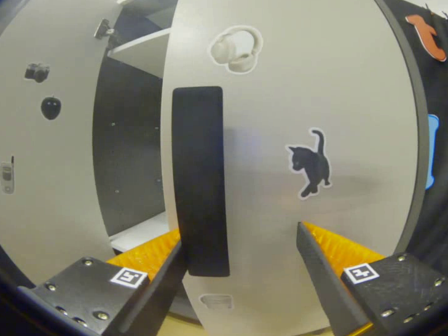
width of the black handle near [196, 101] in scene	1.2 inches
